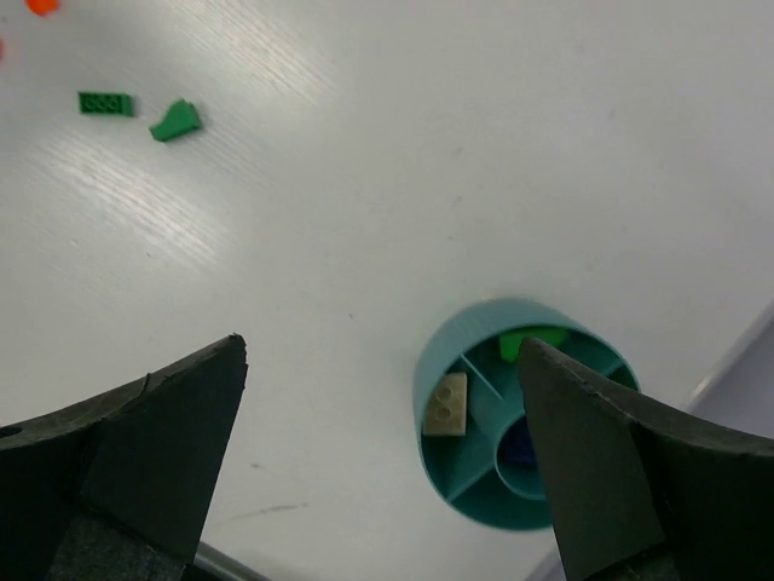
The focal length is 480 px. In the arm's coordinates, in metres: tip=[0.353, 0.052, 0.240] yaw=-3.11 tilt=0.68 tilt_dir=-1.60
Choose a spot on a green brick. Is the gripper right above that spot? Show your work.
Green brick: at (94, 103)
Going straight down, the gripper lands at: (378, 254)
Error right in the image ≈ -0.200 m
Error up in the image ≈ 0.110 m
Image right, in the arm's axes = (cos(yaw), sin(yaw)) = (cos(-3.11), sin(-3.11)) = (-1.000, -0.032)
Image up, in the arm's axes = (-sin(yaw), cos(yaw)) = (0.032, -1.000)
Move = error right * image right + error up * image up = -0.200 * (-1.000, -0.032) + 0.110 * (0.032, -1.000) = (0.204, -0.104) m
New position = tip + move = (0.353, 0.052) + (0.204, -0.104) = (0.557, -0.052) m
Distance to move = sqrt(0.204^2 + (-0.104)^2) = 0.229 m
Lined up (within 0.02 m)? 0.229 >= 0.02, so no
